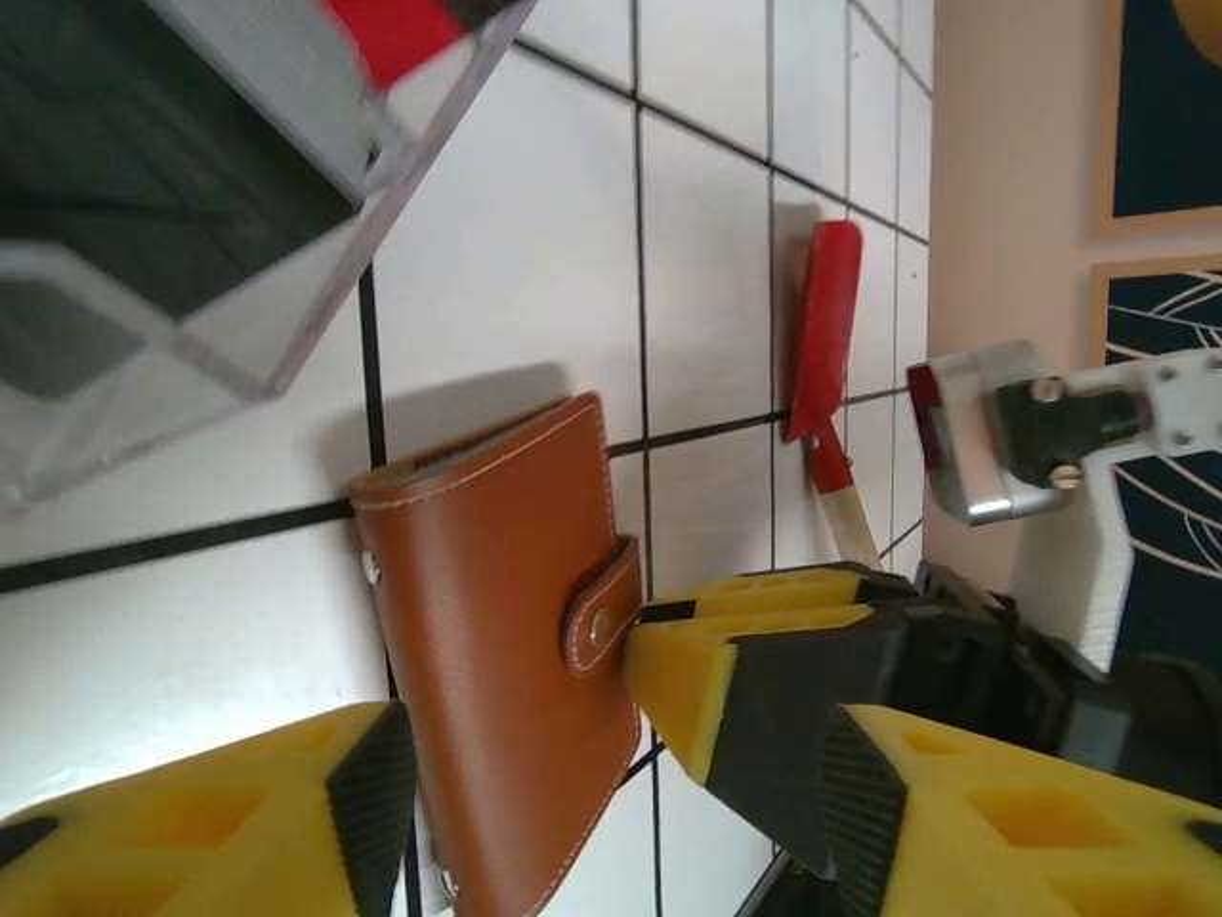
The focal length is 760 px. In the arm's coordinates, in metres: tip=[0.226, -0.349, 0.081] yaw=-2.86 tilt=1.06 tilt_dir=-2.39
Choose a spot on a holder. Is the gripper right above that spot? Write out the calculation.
Holder: pixel (506, 652)
Spot straight below the gripper: (277, 647)
Error right in the picture ≈ 0.039 m
Error up in the picture ≈ -0.008 m
Picture right, in the arm's axes = (cos(yaw), sin(yaw)) = (cos(-2.86), sin(-2.86)) = (-0.961, -0.278)
Picture up, in the arm's axes = (-sin(yaw), cos(yaw)) = (0.278, -0.961)
Move = error right * picture right + error up * picture up = 0.039 * (-0.961, -0.278) + (-0.008) * (0.278, -0.961) = (-0.040, -0.003) m
Target = tip + move = (0.226, -0.349) + (-0.040, -0.003) = (0.186, -0.352) m
Length of the move = sqrt((-0.040)^2 + (-0.003)^2) = 0.040 m
Lined up (within 0.02 m)? 0.040 >= 0.02, so no
